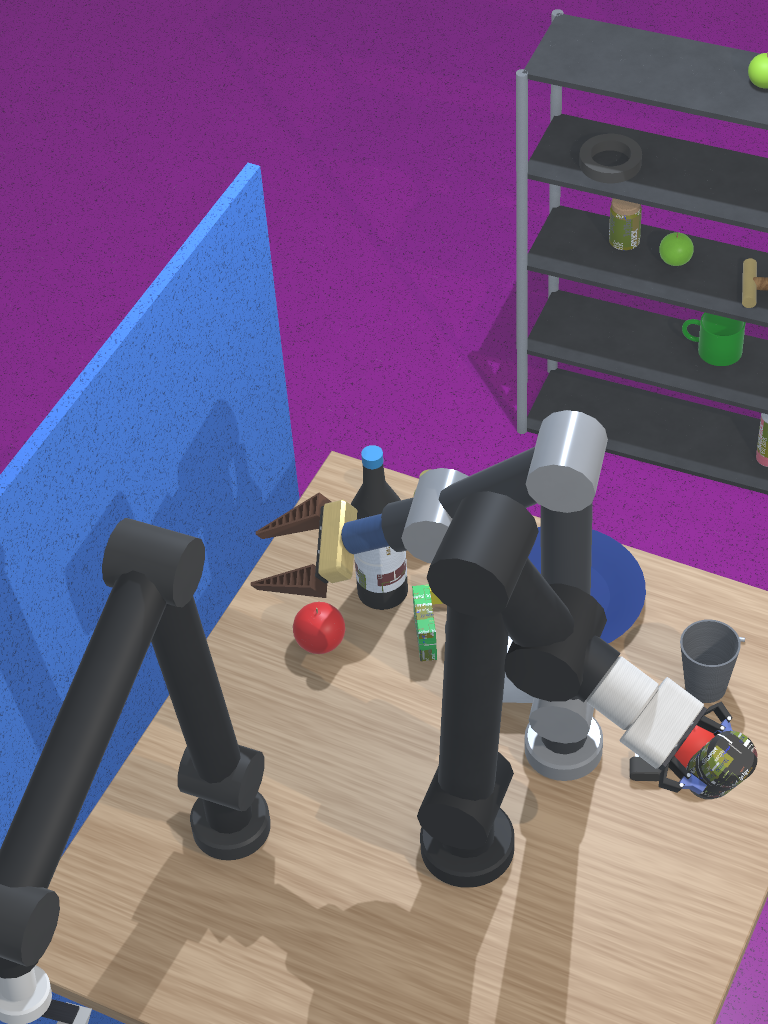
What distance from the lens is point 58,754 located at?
2.289 meters

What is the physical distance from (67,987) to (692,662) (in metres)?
0.951

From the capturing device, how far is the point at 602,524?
14.098ft

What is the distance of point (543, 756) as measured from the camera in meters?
2.922

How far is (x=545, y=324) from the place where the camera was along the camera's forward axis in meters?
4.345

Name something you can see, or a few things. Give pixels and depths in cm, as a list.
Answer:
- cup [708,658]: 302.8 cm
- box [424,623]: 304.6 cm

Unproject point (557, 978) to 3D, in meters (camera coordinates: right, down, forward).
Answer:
(0.224, 0.602, 2.735)

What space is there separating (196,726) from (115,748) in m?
0.529

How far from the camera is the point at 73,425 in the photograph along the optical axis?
2718 millimetres

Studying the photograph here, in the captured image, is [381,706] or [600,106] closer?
[381,706]

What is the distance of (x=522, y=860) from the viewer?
2.854m

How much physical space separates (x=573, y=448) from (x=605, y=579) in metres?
0.711

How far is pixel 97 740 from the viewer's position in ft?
7.565

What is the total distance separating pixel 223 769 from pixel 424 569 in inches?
22.95

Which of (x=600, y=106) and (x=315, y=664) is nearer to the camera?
(x=315, y=664)

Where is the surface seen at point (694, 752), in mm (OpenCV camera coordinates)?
(422, 327, 2884)

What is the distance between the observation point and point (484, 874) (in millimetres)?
2808

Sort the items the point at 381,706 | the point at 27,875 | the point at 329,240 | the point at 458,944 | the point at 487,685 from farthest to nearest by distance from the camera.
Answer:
the point at 329,240 > the point at 381,706 > the point at 458,944 > the point at 487,685 > the point at 27,875
